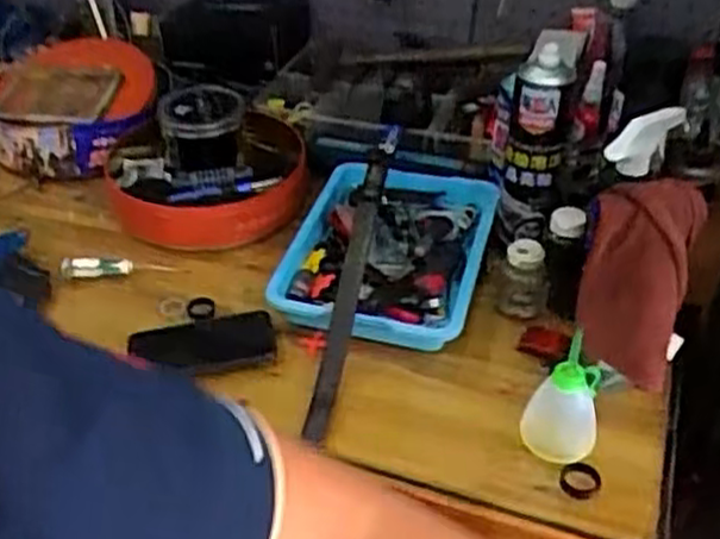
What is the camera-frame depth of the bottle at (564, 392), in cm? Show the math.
Edge pixels: (579, 328), (558, 464)
True size across the line of sight ≈ 13.5 cm
Size in the image = √((579 − 558)² + (464 − 328)²) = 138 px
Focal length ≈ 860 px
Distance from the camera = focal length × true size / size in the image = 860 × 13.5 / 138 = 84.1 cm
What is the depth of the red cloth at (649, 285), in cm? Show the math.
Edge pixels: (684, 180), (630, 383)
True size across the line of sight ≈ 20.4 cm
Size in the image = √((684 − 630)² + (383 − 180)²) = 210 px
Distance from the camera = focal length × true size / size in the image = 860 × 20.4 / 210 = 83.5 cm
